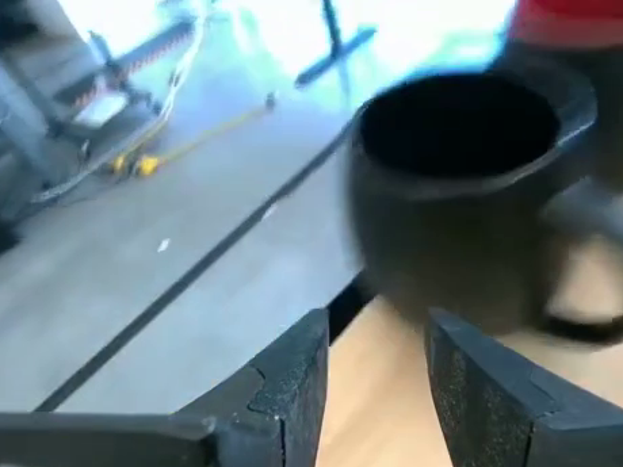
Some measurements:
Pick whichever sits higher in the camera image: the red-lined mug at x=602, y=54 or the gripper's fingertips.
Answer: the red-lined mug at x=602, y=54
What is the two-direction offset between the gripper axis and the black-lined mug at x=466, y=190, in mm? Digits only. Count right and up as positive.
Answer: [+32, +25]
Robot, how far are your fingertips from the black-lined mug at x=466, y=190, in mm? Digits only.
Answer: 59
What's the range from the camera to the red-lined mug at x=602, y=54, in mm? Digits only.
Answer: 188
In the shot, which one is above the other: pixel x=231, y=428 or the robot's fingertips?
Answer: the robot's fingertips
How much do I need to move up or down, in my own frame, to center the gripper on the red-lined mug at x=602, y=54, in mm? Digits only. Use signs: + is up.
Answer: +70
